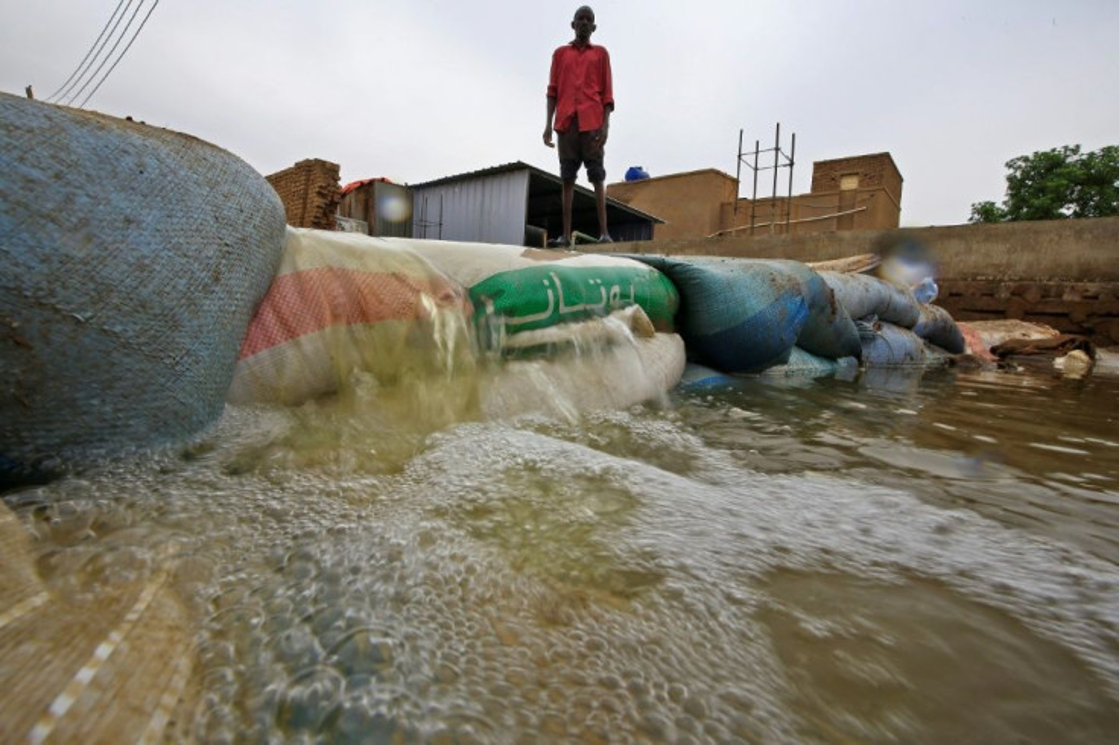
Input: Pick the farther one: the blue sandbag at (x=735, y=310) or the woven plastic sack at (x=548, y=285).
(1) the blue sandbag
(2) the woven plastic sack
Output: 1
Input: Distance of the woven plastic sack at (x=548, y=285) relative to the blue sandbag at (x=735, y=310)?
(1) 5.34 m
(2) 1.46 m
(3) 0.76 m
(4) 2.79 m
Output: 3
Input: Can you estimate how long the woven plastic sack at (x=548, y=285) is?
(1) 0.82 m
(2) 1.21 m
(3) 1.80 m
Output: 1
